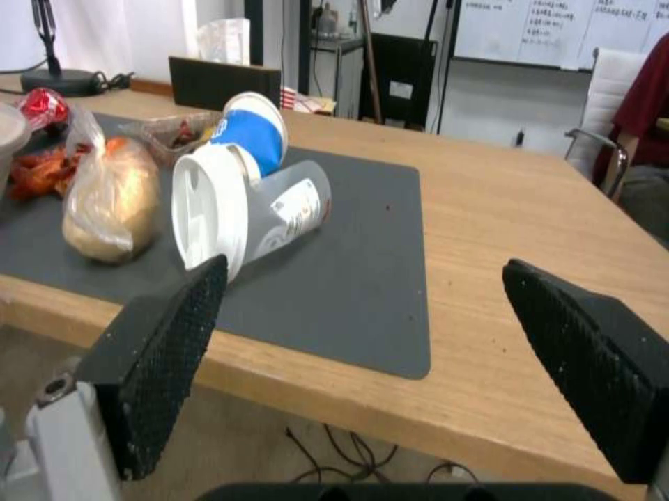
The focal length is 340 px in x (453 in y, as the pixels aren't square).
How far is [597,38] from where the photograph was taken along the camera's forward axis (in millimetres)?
2144

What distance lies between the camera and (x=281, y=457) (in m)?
1.011

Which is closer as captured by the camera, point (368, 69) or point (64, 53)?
point (64, 53)

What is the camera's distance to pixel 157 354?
0.247 feet

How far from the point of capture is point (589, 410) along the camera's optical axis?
0.277 feet

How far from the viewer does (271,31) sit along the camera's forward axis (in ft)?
3.695

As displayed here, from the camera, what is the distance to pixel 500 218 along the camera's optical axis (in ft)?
1.412

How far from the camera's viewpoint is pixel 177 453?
0.988 metres

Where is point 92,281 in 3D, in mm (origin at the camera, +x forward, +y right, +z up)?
(275, -199, -18)

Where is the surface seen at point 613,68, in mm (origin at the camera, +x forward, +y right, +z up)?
(1593, 1325, 656)

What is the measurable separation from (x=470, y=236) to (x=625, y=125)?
152.1cm

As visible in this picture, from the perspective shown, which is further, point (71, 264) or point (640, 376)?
point (71, 264)

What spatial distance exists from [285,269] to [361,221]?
12.1cm

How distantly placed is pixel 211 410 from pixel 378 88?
2.246 metres

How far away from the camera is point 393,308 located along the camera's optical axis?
0.904 feet

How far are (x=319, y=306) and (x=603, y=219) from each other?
1.390ft

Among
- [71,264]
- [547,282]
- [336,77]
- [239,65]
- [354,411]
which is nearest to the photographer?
[547,282]

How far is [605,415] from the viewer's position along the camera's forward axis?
0.079 m

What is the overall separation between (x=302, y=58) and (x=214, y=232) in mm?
1321

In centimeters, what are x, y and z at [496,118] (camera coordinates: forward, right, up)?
(267.1, 128.1, 79.4)

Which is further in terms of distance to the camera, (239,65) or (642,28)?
(642,28)

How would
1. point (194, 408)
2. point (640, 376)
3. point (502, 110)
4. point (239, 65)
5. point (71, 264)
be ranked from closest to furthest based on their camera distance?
point (640, 376)
point (71, 264)
point (239, 65)
point (194, 408)
point (502, 110)

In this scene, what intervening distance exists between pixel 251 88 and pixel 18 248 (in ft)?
1.696
